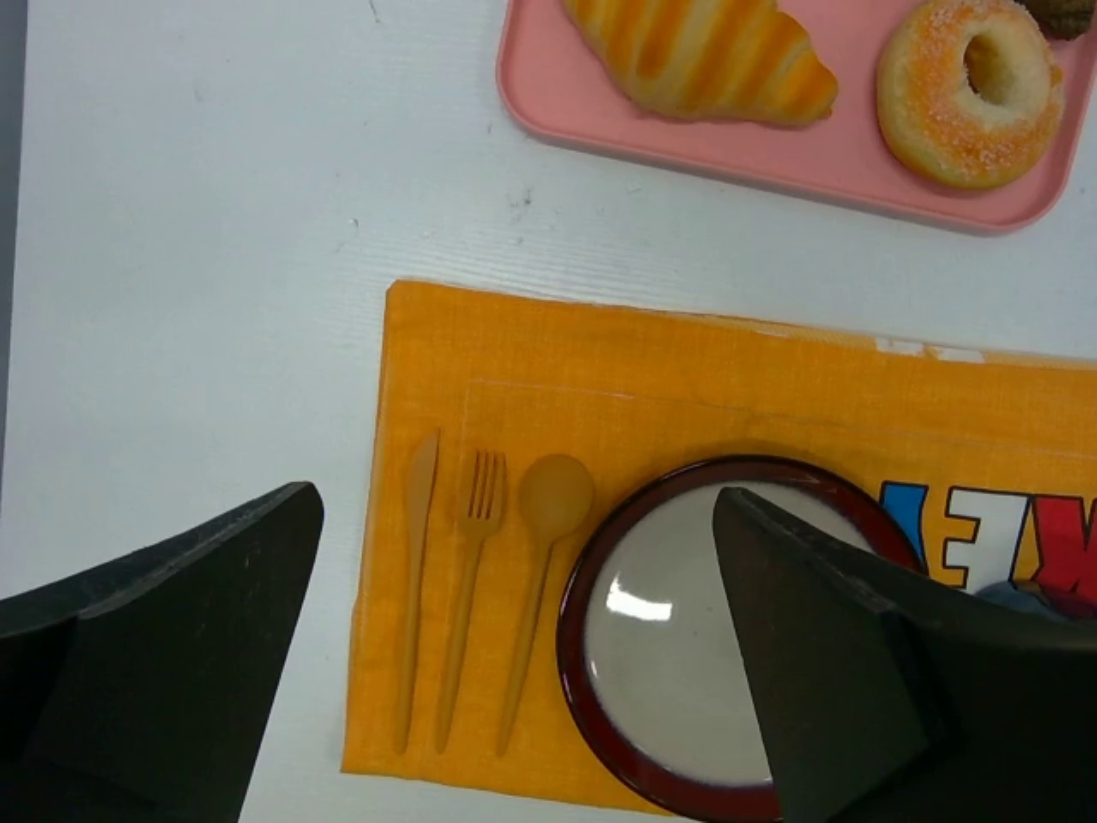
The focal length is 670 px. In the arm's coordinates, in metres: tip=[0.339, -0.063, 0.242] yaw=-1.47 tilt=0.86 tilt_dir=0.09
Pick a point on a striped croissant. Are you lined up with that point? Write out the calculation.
Striped croissant: at (688, 59)
Going straight down, the gripper lands at: (530, 442)
Gap right in the image ≈ 0.076 m
Gap up in the image ≈ 0.185 m
Image right, in the arm's axes = (cos(yaw), sin(yaw)) = (cos(-1.47), sin(-1.47)) = (0.101, -0.995)
Image up, in the arm's axes = (-sin(yaw), cos(yaw)) = (0.995, 0.101)
Move = gap right * image right + gap up * image up = 0.076 * (0.101, -0.995) + 0.185 * (0.995, 0.101) = (0.192, -0.057) m
Goal = tip + move = (0.339, -0.063) + (0.192, -0.057) = (0.531, -0.120) m
Distance to move = sqrt(0.192^2 + (-0.057)^2) = 0.200 m
Lined up (within 0.02 m)? 0.200 >= 0.02, so no
